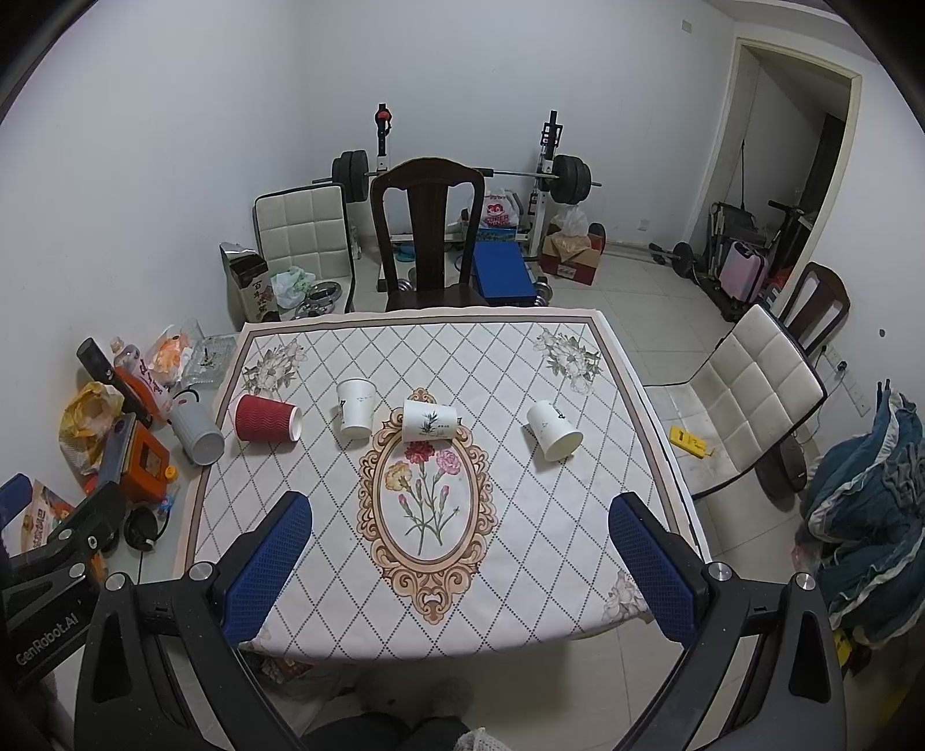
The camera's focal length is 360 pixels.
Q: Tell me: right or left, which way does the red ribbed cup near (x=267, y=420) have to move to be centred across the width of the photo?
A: right
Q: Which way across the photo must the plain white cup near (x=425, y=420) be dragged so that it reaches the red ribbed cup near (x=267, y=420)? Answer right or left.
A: left
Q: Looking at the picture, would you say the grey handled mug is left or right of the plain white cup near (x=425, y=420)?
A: left
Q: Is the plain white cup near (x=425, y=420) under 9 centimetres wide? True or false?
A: True.
